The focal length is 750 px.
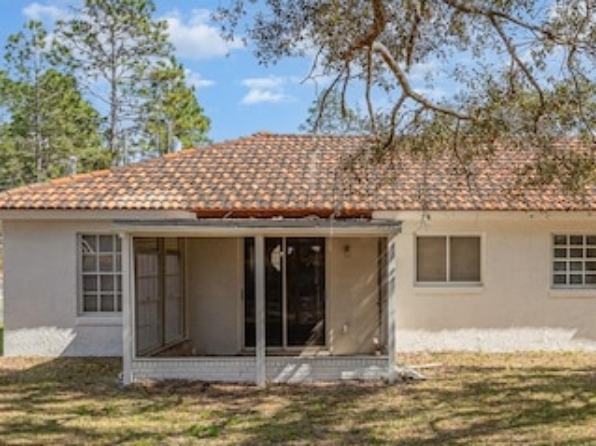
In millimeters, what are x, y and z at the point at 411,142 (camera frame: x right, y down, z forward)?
(1736, -1215, 11234)

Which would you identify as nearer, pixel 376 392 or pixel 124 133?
pixel 376 392

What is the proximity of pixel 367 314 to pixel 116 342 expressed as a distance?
480 cm

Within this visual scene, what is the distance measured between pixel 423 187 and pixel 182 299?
5134 mm

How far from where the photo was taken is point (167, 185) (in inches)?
603

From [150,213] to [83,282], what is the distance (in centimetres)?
193

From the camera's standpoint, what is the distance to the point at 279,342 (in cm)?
1417

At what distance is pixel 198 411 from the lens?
10173 millimetres

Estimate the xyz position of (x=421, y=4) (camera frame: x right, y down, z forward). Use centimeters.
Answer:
(155, -273, 933)

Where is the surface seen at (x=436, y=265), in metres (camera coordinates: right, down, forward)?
(2.76, 0.86, 14.63)

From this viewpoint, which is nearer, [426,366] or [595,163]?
[595,163]

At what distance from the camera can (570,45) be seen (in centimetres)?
967

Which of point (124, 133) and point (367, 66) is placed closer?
point (367, 66)

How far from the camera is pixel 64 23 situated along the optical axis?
39.4m

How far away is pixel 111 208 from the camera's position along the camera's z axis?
1438 cm

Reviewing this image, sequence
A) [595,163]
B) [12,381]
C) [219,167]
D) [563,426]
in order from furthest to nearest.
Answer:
[219,167] > [12,381] > [595,163] > [563,426]

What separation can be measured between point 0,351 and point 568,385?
11101 mm

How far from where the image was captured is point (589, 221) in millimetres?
14123

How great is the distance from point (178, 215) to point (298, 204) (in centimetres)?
229

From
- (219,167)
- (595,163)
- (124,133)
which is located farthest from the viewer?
(124,133)

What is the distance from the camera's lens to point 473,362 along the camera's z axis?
13.3m

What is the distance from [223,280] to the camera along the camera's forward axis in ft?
48.2

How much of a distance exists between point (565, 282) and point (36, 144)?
113 feet
